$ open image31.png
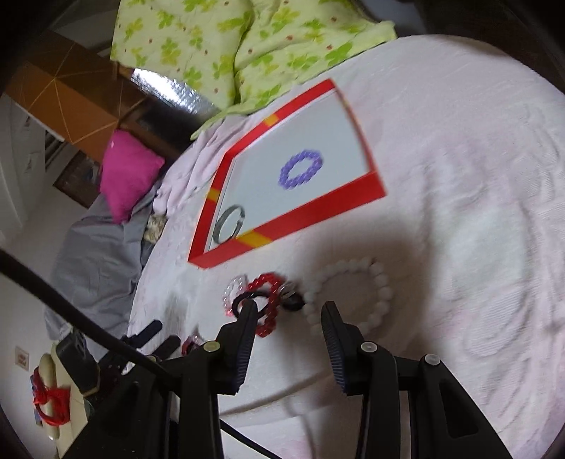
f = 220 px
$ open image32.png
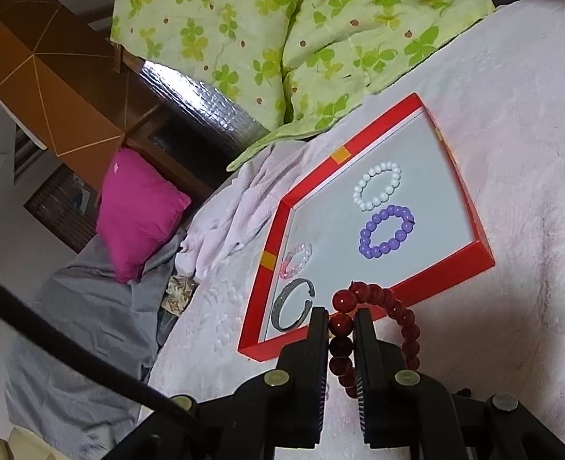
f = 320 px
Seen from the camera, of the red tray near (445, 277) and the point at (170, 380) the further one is the point at (170, 380).
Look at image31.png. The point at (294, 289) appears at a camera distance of 0.18 meters.
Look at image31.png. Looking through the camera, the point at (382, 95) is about 0.22 meters away.
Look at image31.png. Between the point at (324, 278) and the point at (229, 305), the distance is 0.12 meters.
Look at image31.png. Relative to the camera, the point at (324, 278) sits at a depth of 0.17 meters.
